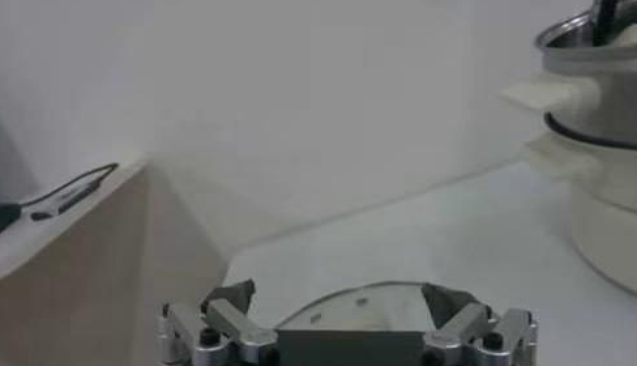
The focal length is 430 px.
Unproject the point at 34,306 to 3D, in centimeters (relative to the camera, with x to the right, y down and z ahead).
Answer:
(-53.6, 23.2, 80.8)

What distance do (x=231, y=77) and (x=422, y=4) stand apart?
0.979ft

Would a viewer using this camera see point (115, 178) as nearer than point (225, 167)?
Yes

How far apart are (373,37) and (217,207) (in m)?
0.37

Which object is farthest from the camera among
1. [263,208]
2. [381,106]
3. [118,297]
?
[118,297]

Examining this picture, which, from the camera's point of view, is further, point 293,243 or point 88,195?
point 293,243

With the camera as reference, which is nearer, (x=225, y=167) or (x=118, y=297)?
(x=225, y=167)

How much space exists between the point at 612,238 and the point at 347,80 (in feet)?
1.34

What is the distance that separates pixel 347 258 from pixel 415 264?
103 millimetres

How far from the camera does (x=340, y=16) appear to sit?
2.028 feet

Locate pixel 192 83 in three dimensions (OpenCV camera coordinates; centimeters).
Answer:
(-19.3, -15.2, 65.8)

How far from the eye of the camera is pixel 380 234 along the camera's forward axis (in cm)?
62.3

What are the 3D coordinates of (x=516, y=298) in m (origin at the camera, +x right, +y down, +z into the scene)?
(0.194, 0.113, 0.417)

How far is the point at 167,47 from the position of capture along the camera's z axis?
0.64 meters

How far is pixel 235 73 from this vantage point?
25.64 inches

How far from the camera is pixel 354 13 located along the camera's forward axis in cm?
61.6

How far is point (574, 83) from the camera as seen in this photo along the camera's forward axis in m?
0.32

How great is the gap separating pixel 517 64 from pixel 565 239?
0.29 meters

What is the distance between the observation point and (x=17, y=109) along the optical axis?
68.1 centimetres

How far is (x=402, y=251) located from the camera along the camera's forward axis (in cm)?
56.1

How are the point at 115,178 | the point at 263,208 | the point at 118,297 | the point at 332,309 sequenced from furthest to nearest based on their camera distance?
the point at 118,297 > the point at 263,208 > the point at 115,178 > the point at 332,309

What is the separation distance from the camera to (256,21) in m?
0.62

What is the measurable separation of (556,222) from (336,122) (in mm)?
337
